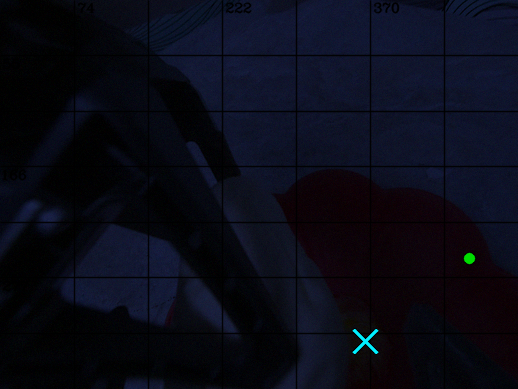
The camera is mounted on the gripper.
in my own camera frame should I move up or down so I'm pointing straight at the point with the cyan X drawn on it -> down
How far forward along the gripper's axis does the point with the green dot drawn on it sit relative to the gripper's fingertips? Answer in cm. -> 9.6
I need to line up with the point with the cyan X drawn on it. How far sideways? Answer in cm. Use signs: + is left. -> -5.9
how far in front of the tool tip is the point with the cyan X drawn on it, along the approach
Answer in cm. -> 4.6
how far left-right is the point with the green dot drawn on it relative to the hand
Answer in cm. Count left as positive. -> -14.9
